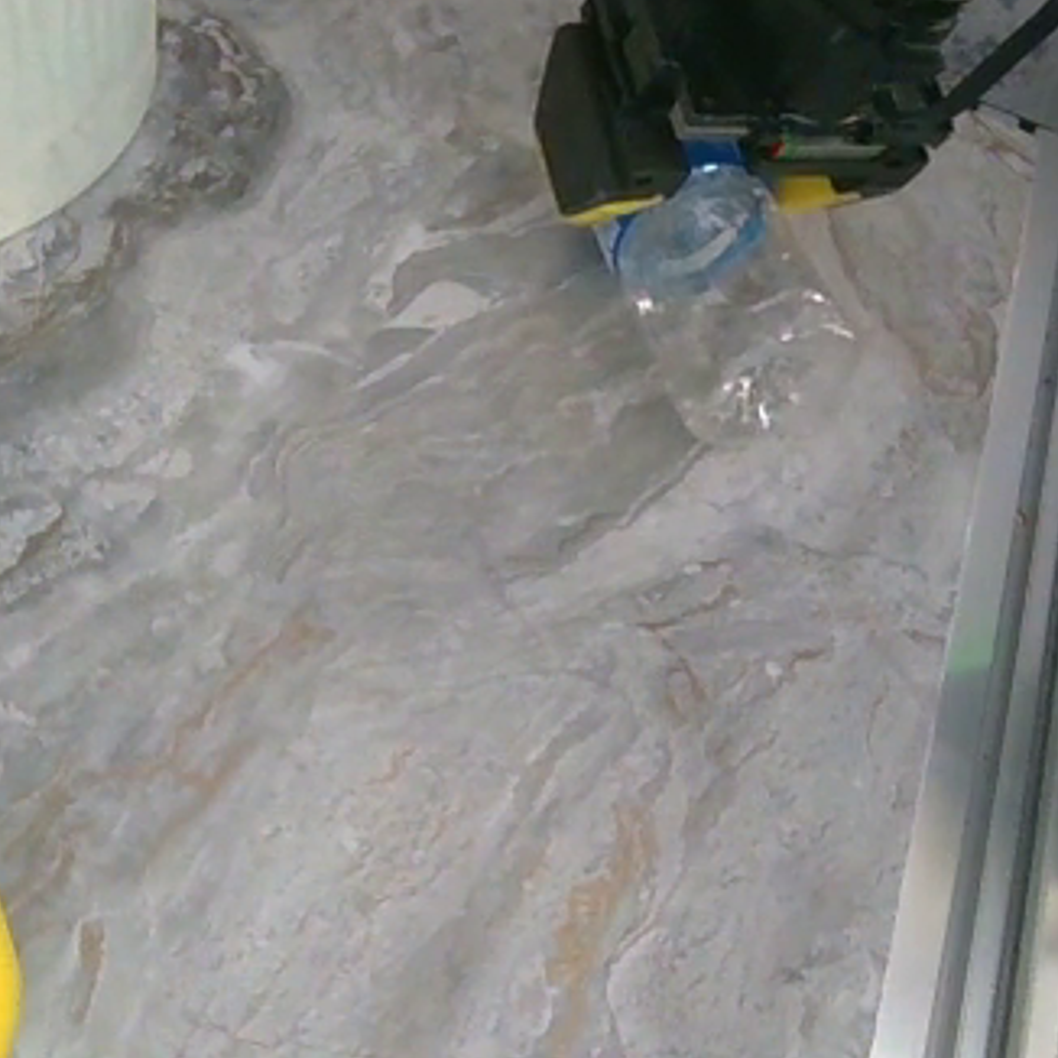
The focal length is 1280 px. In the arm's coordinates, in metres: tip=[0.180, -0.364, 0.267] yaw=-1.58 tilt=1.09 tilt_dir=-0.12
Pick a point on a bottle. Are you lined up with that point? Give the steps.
Bottle: at (748, 329)
Where the gripper would land if lowered straight down: below the image
Error right in the image ≈ 0.089 m
Error up in the image ≈ 0.300 m
Image right, in the arm's axes = (cos(yaw), sin(yaw)) = (cos(-1.58), sin(-1.58)) = (-0.009, -1.000)
Image up, in the arm's axes = (-sin(yaw), cos(yaw)) = (1.000, -0.009)
Move = error right × image right + error up × image up = 0.089 × (-0.009, -1.000) + 0.300 × (1.000, -0.009) = (0.299, -0.092) m
New position = tip + move = (0.180, -0.364) + (0.299, -0.092) = (0.479, -0.456) m
Distance to move = √(0.299² + (-0.092)²) = 0.313 m
Lined up (within 0.02 m)? 0.313 ≥ 0.02, so no
